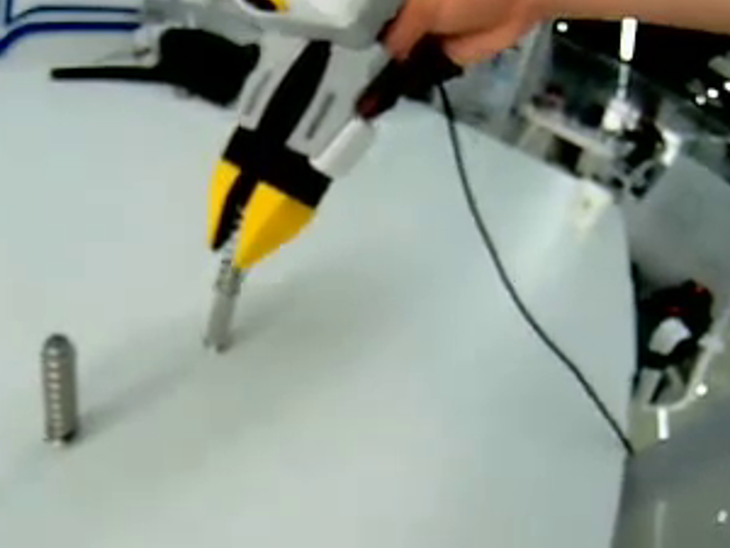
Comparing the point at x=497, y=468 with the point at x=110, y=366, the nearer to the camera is the point at x=110, y=366.
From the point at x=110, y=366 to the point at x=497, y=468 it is 23.4 cm.
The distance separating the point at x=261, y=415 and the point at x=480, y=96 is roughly 311.8 cm.
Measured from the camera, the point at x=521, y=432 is 33.1 cm away.
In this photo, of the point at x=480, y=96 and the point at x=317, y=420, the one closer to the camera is the point at x=317, y=420.
